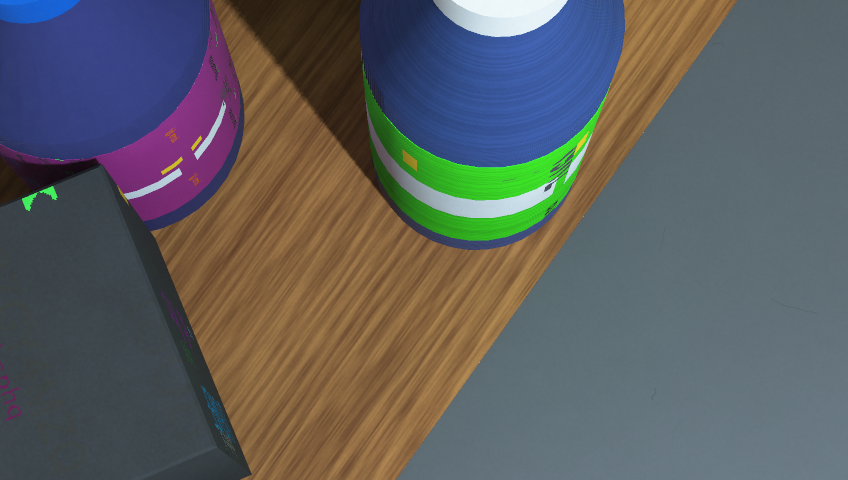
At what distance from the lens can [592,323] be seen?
0.551 metres

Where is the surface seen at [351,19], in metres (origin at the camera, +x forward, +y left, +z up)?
(0.563, 0.020, 0.060)

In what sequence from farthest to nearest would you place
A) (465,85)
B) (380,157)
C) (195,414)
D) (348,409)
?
(348,409) > (380,157) > (195,414) > (465,85)

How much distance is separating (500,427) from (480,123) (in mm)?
143

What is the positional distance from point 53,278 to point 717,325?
0.187m

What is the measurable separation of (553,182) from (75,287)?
0.379ft

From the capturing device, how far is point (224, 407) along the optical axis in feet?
1.789

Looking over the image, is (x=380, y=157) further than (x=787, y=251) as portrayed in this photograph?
No

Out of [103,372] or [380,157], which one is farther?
[380,157]

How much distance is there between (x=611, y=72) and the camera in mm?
432

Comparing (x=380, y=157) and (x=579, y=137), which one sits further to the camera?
(x=380, y=157)

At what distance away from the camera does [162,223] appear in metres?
0.548

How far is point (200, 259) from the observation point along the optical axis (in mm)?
552

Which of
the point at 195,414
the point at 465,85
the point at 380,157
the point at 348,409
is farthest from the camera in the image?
the point at 348,409

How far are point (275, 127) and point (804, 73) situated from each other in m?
0.144

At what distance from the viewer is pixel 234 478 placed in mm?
532

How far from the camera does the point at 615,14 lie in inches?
16.92

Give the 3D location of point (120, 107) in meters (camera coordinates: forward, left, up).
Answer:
(0.441, 0.064, 0.028)

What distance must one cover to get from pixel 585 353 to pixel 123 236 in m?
0.148

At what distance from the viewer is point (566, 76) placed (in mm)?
418

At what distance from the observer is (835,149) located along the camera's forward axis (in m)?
0.559

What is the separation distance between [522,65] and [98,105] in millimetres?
93

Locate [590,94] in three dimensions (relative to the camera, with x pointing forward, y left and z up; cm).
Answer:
(42.9, -3.4, 3.0)
